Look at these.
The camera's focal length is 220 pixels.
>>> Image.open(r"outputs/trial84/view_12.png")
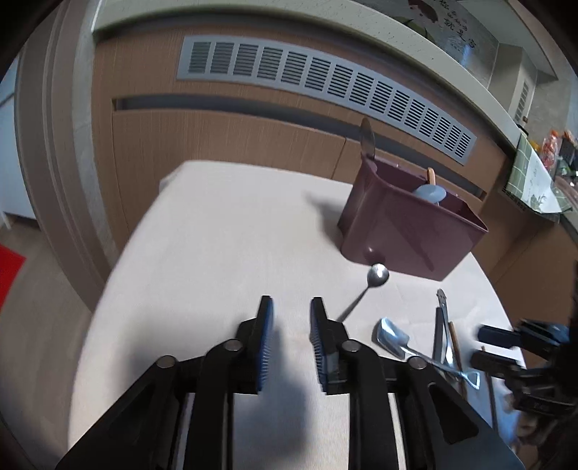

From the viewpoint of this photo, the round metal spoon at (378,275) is 24.3 cm away.
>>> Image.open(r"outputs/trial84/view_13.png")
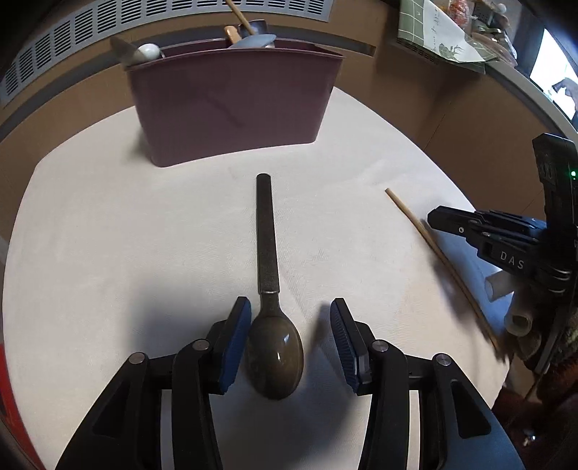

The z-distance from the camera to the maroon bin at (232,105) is 15.4 cm.
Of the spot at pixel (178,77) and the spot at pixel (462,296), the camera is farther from the spot at pixel (462,296).
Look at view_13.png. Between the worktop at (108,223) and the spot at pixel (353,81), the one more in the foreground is the worktop at (108,223).
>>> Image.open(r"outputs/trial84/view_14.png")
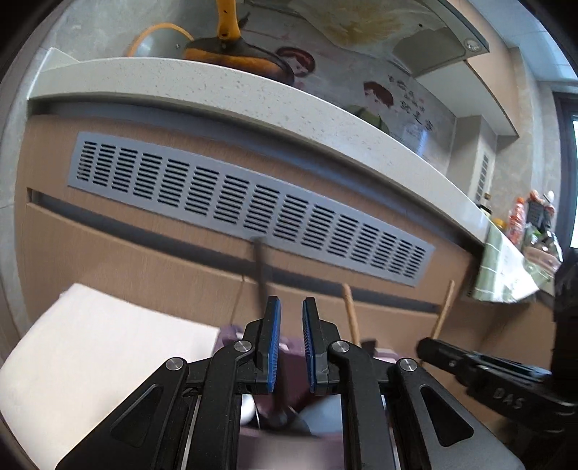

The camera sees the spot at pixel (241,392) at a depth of 6.3 cm.
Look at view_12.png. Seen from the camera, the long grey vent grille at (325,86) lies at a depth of 28.2 cm.
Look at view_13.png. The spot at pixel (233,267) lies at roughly 13.8 cm from the camera.
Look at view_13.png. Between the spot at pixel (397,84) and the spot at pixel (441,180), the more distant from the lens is the spot at pixel (397,84).
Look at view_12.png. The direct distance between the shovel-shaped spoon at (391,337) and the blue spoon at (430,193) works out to 16.9 cm.
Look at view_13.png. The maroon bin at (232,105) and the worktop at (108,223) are 14.3 cm apart.
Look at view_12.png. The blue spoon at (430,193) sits 22.1 cm from the camera.
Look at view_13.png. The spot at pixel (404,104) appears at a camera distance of 52.8 cm.
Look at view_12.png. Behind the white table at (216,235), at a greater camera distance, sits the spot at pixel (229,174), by 9.9 cm.
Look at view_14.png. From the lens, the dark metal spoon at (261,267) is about 27.3 cm away.
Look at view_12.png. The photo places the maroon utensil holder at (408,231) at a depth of 21.5 cm.
